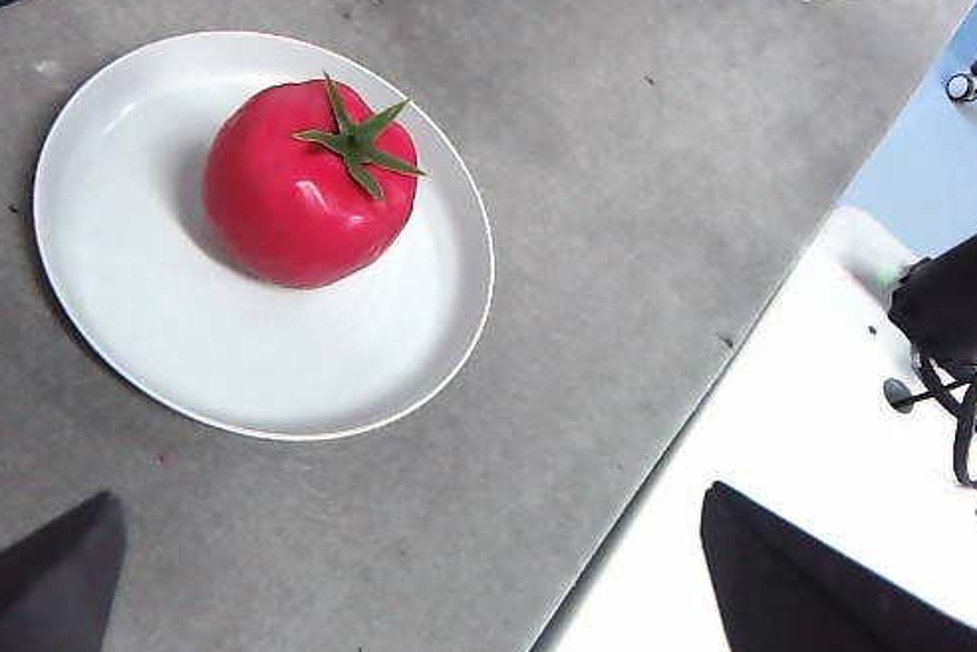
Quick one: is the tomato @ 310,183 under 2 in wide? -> no
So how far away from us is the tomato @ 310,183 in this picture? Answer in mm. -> 324 mm
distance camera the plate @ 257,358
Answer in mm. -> 350 mm
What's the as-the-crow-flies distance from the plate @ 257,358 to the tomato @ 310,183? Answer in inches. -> 2.9 in
